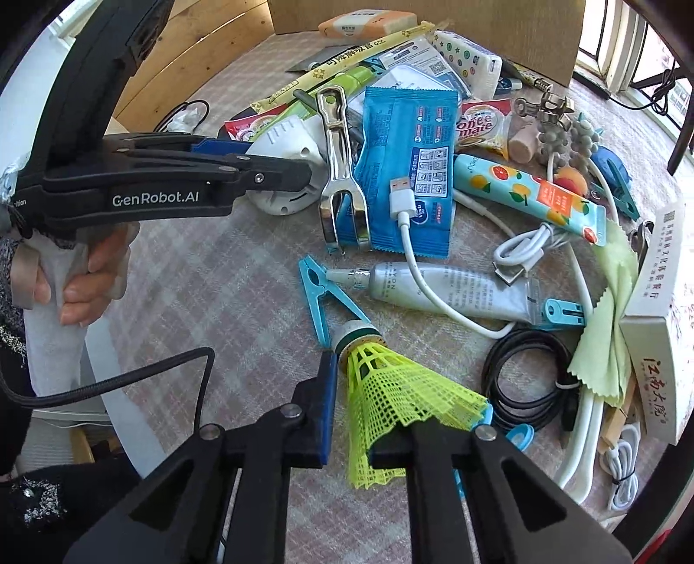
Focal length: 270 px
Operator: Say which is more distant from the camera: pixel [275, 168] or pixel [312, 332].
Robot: The more distant is pixel [312, 332].
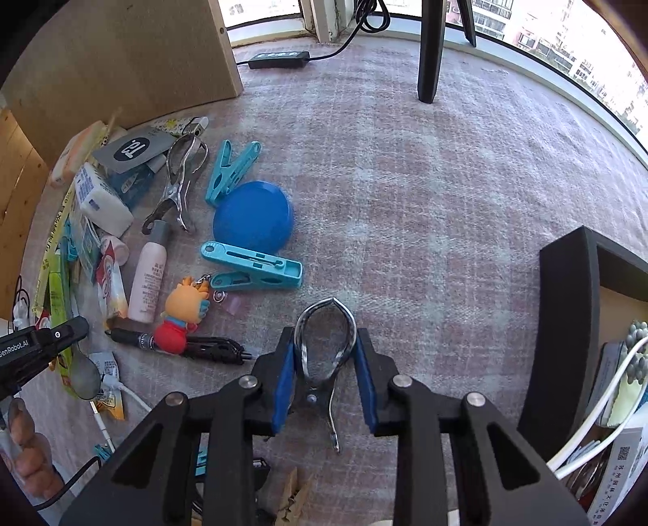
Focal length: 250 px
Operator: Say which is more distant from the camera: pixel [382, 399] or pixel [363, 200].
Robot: The more distant is pixel [363, 200].
